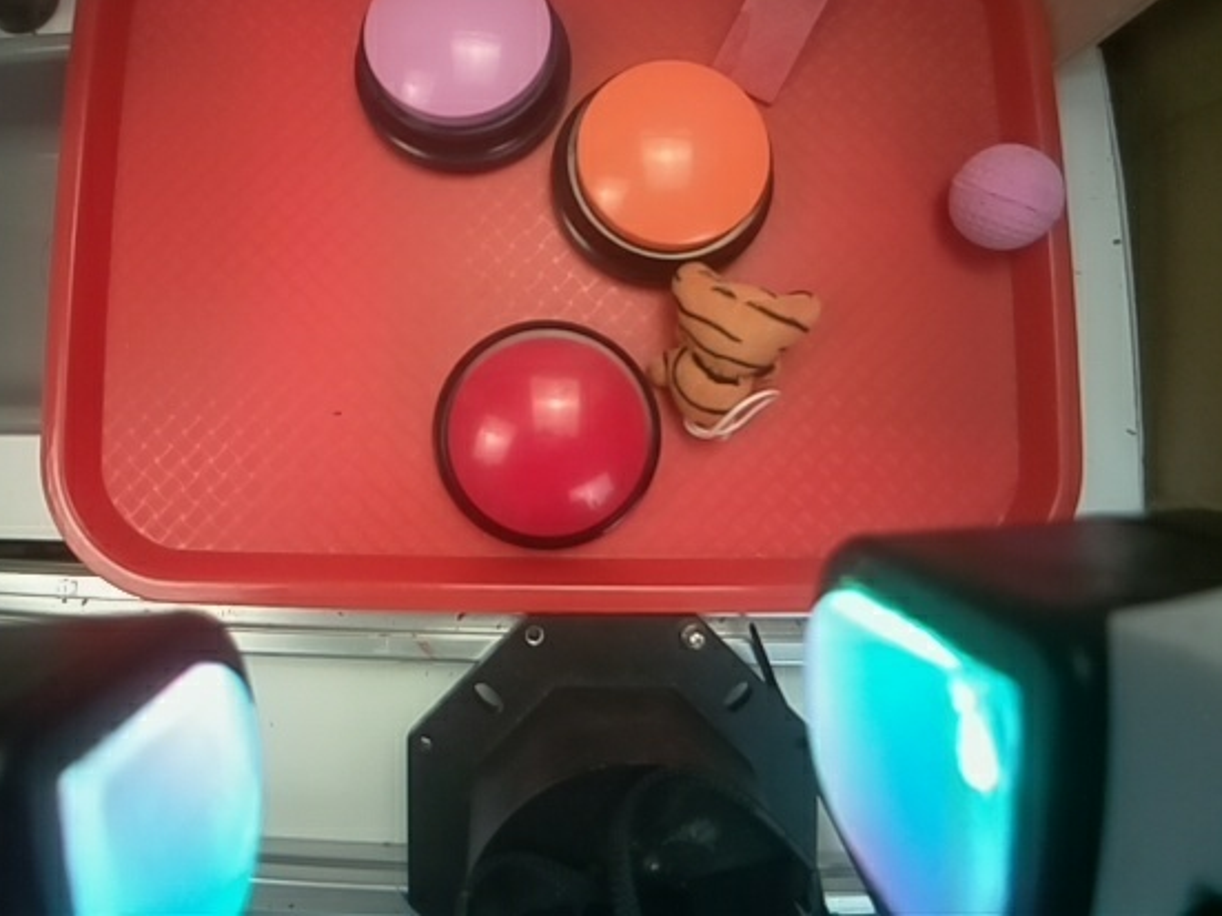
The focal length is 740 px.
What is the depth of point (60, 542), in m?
0.30
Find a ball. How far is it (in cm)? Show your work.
Position in the image: (1010, 194)
Endpoints: (965, 240), (1048, 156)
Size in the image = sqrt((1048 - 965)**2 + (240 - 156)**2) = 118 px
Real size ~ 4.3 cm
Depth = focal length * real size / size in the image = 740 * 4.3 / 118 = 27.0 cm
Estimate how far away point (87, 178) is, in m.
0.30
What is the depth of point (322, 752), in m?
0.29
